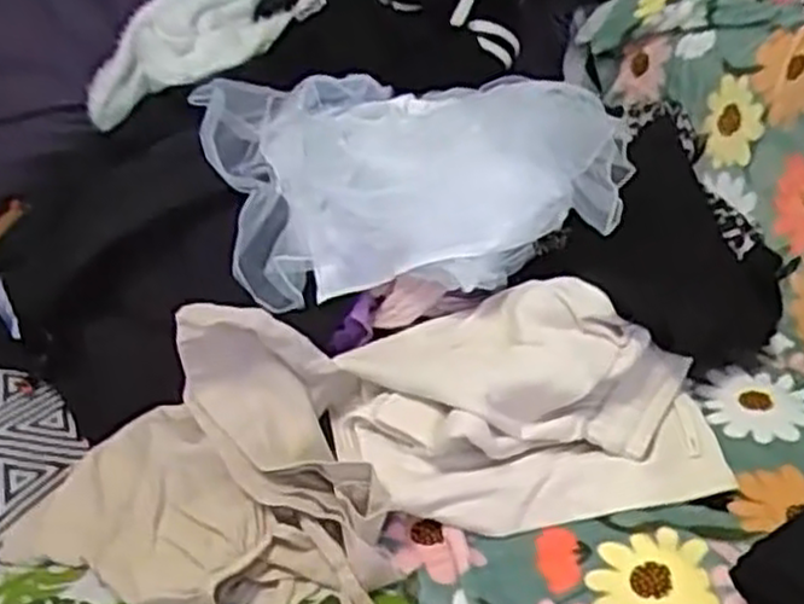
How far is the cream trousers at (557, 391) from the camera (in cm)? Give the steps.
Opposite edges: (333, 432), (691, 363)
True size ≈ 32.0 cm
Apparent size = √((691 - 333)² + (432 - 363)²) = 365 px
Focal length ≈ 900 px
Depth = focal length × true size / apparent size = 900 × 32.0 / 365 = 78.9 cm
